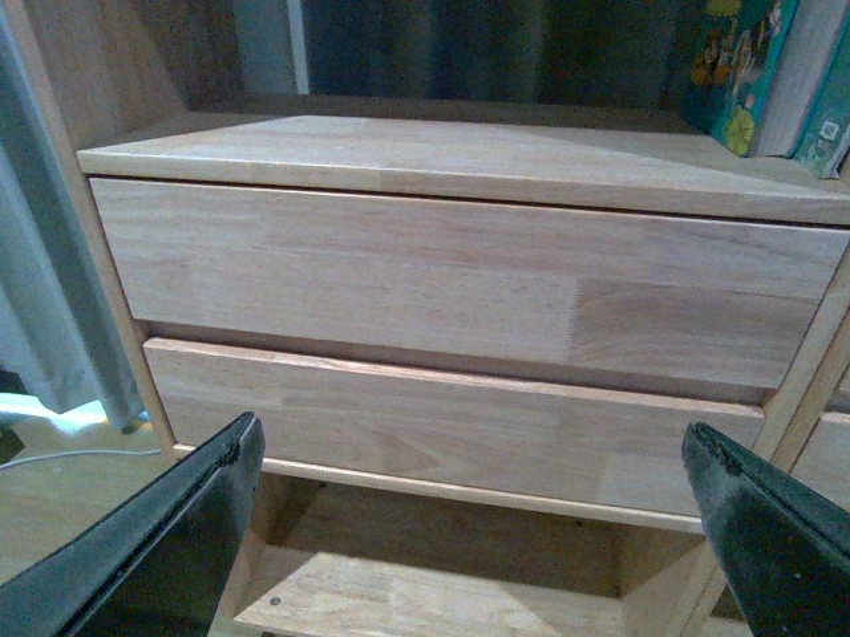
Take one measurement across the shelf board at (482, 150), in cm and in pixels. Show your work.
Actual size ≈ 52.5 cm
Edge pixels: (153, 128), (808, 172)
Apparent size = √((808 - 153)² + (172 - 128)²) = 656 px
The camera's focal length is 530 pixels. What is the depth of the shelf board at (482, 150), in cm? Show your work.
Depth = focal length × actual size / apparent size = 530 × 52.5 / 656 = 42.4 cm
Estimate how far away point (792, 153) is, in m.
0.399
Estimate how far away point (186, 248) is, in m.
0.425
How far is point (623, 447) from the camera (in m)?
0.452
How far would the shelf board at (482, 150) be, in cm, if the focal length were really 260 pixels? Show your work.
Depth = focal length × actual size / apparent size = 260 × 52.5 / 656 = 20.8 cm
